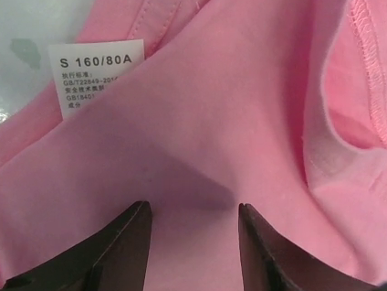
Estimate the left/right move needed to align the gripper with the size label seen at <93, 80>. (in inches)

From here, 1.3 in left.

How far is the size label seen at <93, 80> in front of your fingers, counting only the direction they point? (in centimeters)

About 1.7 cm, forward only.

